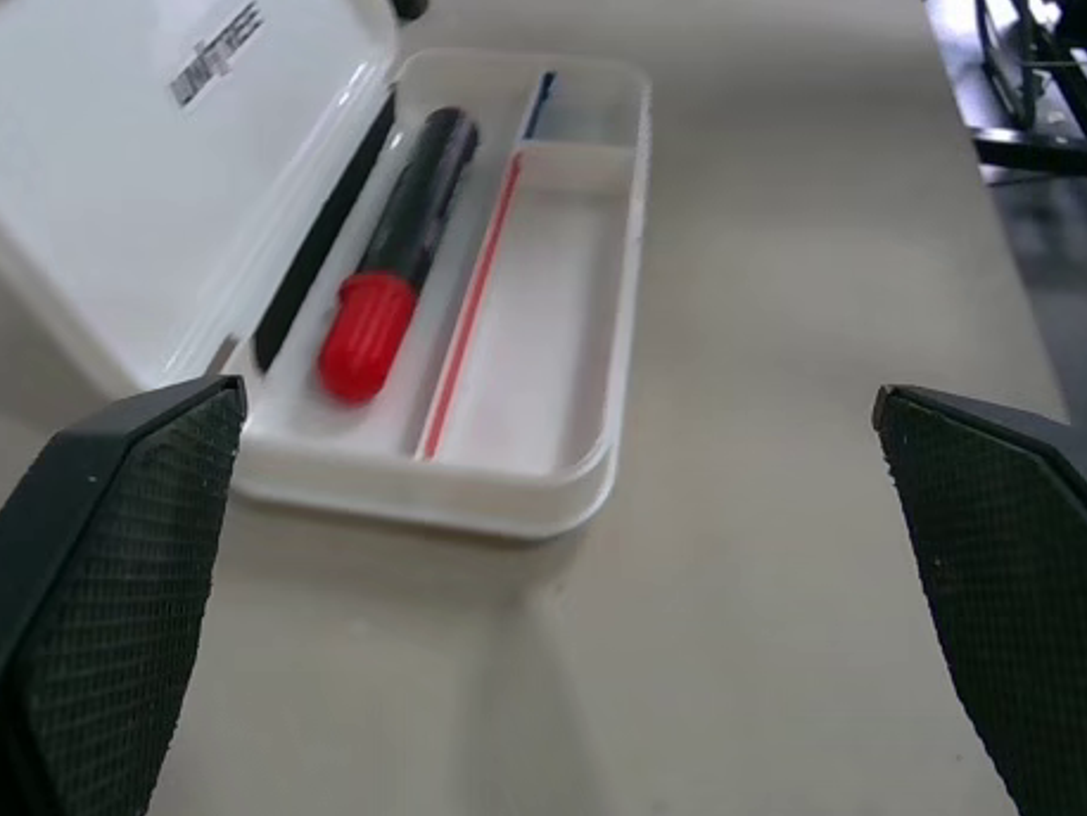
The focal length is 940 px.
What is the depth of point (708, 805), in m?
0.146
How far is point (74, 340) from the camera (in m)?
0.167
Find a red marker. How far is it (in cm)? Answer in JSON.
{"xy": [376, 297], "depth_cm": 22.1}
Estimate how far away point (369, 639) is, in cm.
16.8
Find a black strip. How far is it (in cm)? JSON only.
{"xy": [307, 262], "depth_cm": 23.3}
